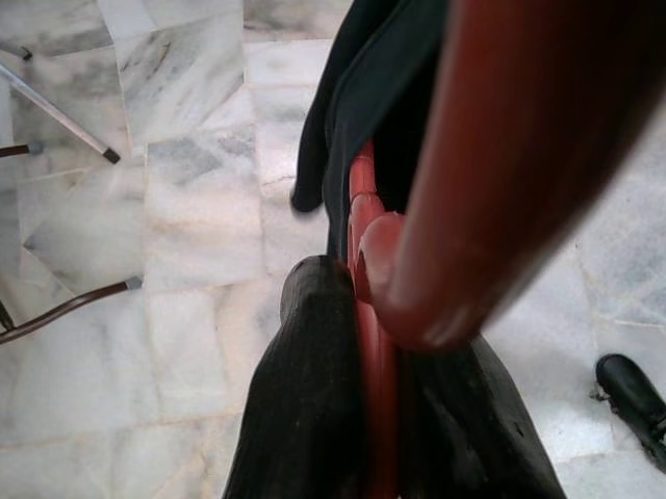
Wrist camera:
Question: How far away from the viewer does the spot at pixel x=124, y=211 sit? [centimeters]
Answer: The depth is 92.5cm.

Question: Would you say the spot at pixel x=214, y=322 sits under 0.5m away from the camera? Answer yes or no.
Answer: no

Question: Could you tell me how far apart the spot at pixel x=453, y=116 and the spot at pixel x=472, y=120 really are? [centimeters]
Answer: About 0.4cm apart.

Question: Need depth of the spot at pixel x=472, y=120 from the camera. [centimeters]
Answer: Its depth is about 6.5cm.

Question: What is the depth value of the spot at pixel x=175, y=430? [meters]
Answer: Roughly 0.801m.

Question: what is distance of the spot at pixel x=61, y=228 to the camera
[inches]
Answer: It's 37.0in away.

